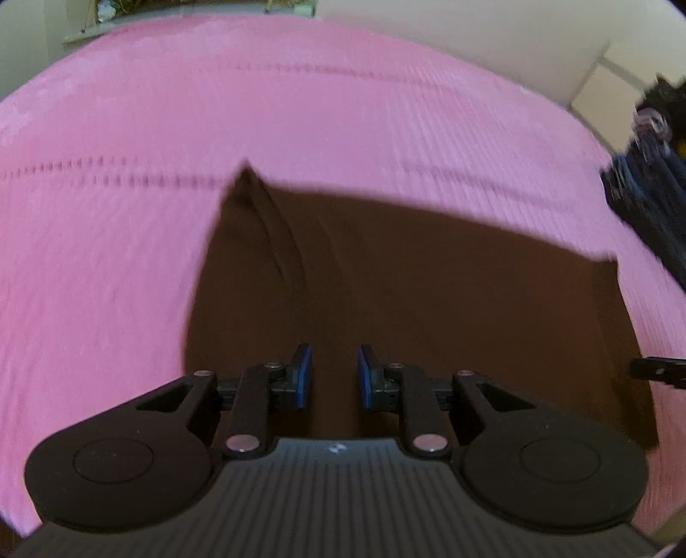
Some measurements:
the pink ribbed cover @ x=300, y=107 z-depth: 38.5 cm.
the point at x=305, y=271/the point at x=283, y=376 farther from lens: The point at x=305, y=271.
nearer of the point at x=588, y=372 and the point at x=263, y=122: The point at x=588, y=372.
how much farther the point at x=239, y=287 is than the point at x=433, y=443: 14.1 cm.
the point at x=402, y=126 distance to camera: 40.5 cm.
